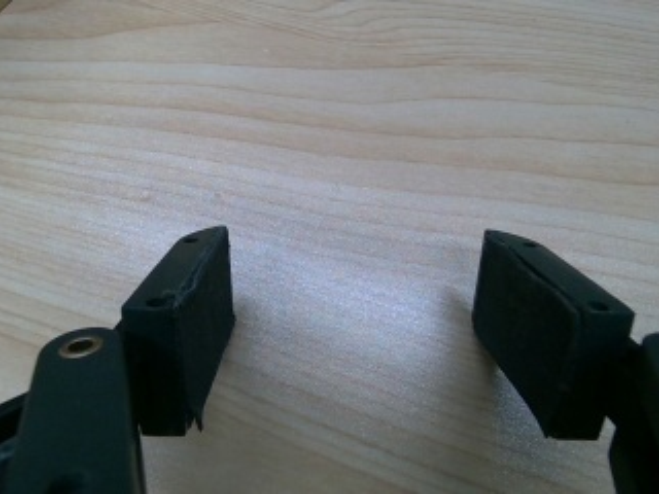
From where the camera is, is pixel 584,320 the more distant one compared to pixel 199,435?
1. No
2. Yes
1.
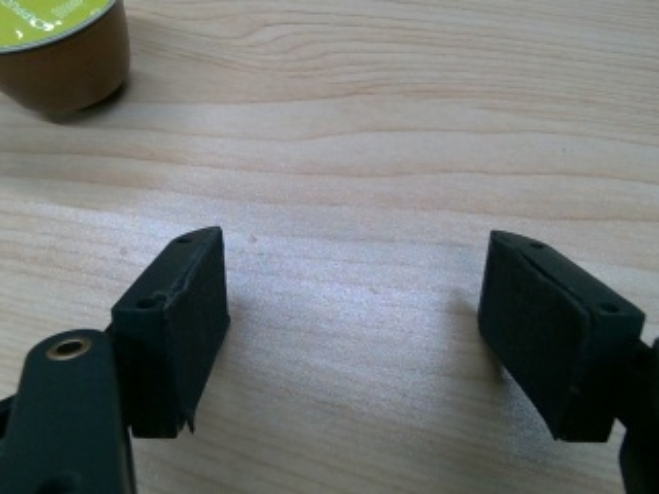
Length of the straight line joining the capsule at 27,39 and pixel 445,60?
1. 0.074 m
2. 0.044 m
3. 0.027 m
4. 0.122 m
4.
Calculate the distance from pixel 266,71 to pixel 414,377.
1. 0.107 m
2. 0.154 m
1.
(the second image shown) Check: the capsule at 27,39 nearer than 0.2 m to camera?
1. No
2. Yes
2.
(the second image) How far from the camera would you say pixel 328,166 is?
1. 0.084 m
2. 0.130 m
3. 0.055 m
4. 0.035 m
2.
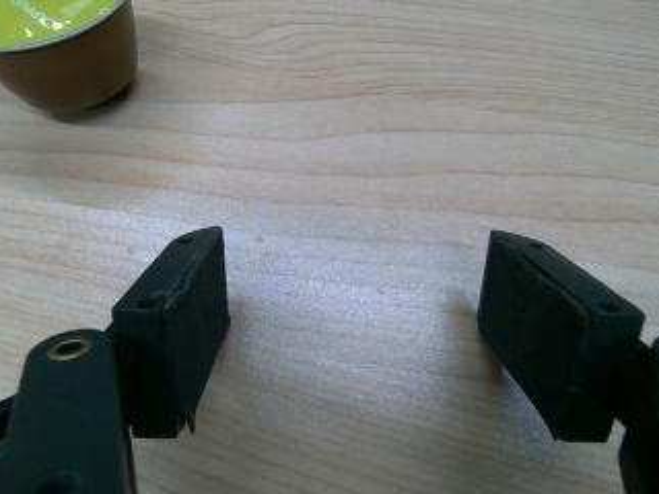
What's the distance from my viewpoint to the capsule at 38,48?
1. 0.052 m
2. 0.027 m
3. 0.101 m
3.
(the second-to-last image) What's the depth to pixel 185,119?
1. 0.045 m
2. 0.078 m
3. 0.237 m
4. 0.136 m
4.
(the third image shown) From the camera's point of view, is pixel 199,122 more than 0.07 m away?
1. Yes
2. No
1.
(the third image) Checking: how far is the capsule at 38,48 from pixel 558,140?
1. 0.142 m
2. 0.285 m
1.
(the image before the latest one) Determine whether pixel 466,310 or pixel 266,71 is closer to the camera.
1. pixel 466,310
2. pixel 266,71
1.
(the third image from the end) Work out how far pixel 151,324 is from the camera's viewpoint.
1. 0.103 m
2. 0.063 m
2.
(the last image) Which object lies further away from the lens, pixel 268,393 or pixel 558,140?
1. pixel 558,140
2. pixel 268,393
1.
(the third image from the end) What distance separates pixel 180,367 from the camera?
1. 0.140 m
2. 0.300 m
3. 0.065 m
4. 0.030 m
3.
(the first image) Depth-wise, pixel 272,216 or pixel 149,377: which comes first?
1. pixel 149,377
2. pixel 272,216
1.
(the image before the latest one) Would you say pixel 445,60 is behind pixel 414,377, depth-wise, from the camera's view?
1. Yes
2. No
1.
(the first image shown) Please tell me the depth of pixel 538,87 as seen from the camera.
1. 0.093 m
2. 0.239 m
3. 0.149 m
3.
